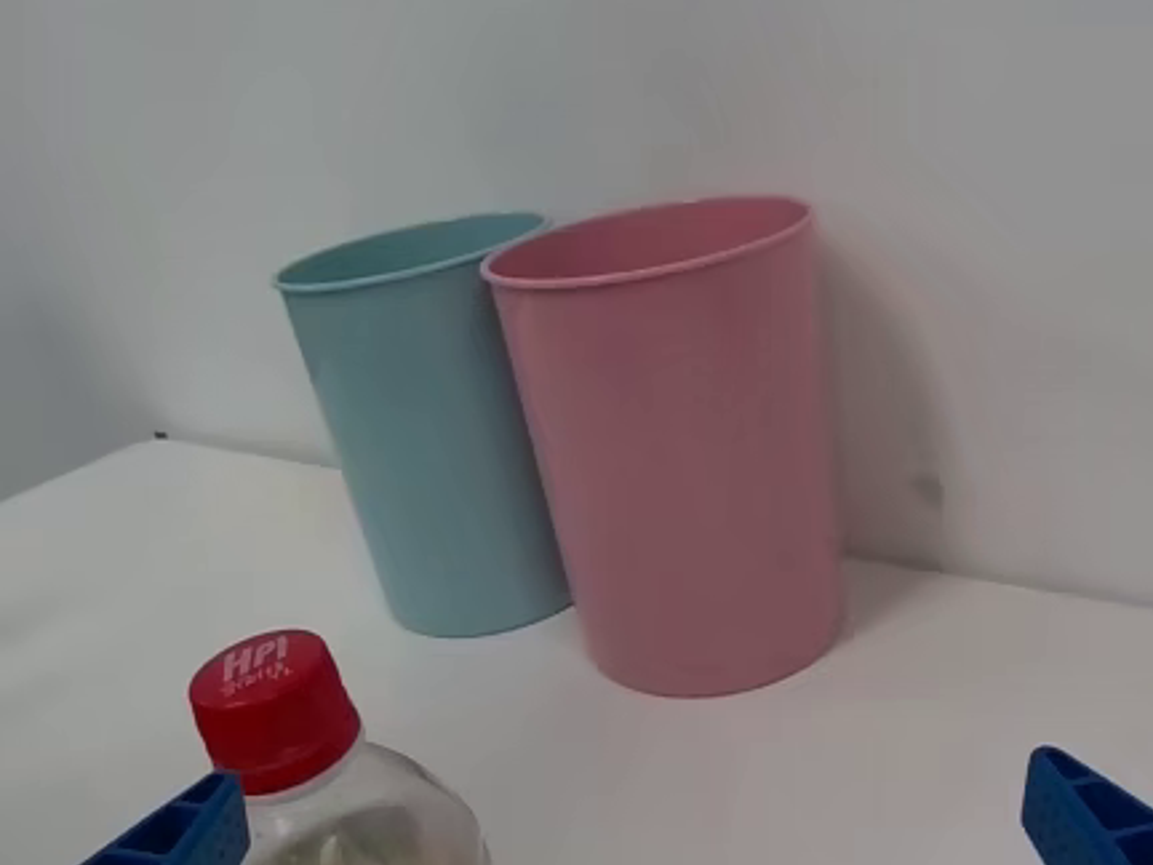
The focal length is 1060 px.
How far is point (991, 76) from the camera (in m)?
0.476
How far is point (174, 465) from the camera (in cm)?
103.4
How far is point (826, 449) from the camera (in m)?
0.524
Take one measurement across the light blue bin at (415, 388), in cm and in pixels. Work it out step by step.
Real size ≈ 26.2 cm
Opposite edges: (406, 230), (473, 633)
Size in the image = sqrt((473 - 406)^2 + (633 - 230)^2) = 409 px
